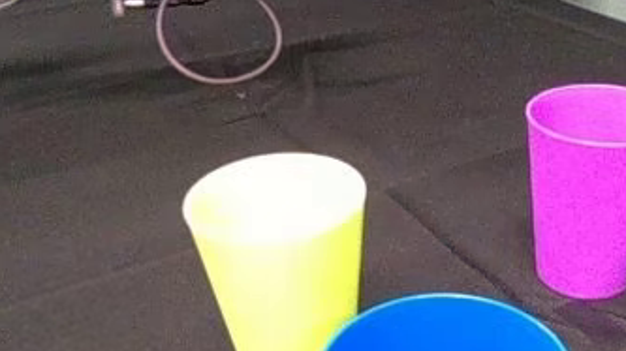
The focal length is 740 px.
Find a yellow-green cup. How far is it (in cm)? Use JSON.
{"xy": [273, 220], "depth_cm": 28.8}
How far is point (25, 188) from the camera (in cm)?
44.9
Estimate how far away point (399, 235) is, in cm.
38.4
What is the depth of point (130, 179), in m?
0.45
